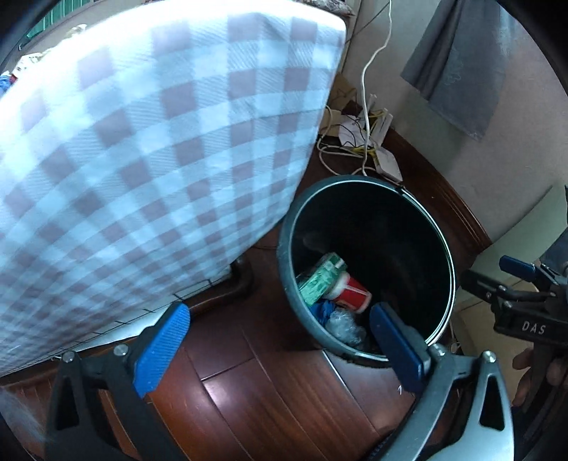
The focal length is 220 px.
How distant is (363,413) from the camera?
0.324 meters

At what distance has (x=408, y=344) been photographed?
0.228 feet

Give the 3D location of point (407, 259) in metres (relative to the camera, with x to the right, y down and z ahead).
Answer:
(0.213, 0.027, 0.311)

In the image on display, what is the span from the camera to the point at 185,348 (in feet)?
1.198

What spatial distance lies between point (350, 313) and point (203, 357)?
293mm

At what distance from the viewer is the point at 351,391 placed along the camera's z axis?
35.0 centimetres

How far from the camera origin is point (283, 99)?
3.86 inches

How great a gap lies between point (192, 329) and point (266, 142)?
0.387 meters

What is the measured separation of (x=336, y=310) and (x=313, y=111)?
1.129 feet

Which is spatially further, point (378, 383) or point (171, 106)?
point (378, 383)

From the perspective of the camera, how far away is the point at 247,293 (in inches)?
17.01

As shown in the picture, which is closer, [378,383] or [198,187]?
[198,187]

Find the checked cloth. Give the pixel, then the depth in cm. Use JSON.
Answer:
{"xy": [142, 159], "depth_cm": 8.2}

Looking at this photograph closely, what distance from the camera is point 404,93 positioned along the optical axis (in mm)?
569

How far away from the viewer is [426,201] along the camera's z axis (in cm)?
62.3

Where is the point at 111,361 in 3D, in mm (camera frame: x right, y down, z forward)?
(-63, 45, 55)

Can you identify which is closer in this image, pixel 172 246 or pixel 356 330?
pixel 172 246

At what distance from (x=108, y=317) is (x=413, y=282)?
0.426 meters
